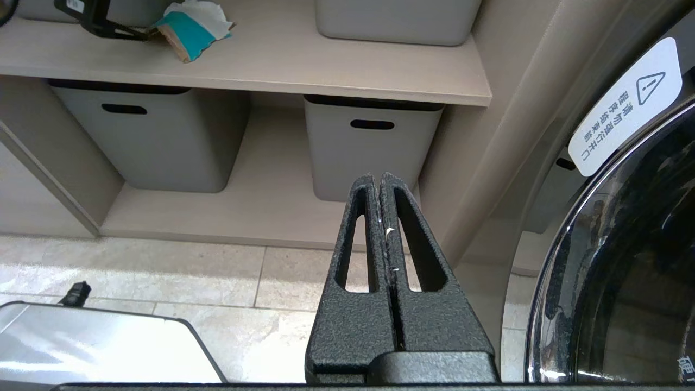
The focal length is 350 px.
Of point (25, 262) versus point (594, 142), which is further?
point (25, 262)

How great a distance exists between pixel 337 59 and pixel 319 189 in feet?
1.25

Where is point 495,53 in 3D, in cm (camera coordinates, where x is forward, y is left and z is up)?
(49.8, -20.8, 20.7)

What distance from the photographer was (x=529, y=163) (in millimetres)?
442

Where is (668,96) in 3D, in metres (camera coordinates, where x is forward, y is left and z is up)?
(0.203, -0.188, 0.060)

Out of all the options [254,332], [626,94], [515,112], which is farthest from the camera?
[254,332]

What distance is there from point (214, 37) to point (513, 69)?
0.45 metres

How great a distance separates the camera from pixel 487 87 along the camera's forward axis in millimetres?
518

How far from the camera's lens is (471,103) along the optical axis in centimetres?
52.1

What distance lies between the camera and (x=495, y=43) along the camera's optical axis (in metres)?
0.50

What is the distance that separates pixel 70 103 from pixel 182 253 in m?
0.38

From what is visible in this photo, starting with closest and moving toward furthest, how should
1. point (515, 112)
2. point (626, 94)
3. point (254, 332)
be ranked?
1. point (626, 94)
2. point (515, 112)
3. point (254, 332)

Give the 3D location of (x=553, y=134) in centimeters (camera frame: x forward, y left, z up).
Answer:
(38.5, -22.6, 6.9)

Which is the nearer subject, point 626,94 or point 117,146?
point 626,94

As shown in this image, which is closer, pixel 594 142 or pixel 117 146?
pixel 594 142

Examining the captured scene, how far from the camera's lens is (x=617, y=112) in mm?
240

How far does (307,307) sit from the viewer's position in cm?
76.1

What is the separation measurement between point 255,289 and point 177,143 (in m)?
0.36

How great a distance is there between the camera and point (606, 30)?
34.4cm

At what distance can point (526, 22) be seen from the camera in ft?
1.37

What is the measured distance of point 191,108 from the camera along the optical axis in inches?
26.29

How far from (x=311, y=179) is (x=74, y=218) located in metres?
0.53

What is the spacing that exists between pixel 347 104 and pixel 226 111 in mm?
355
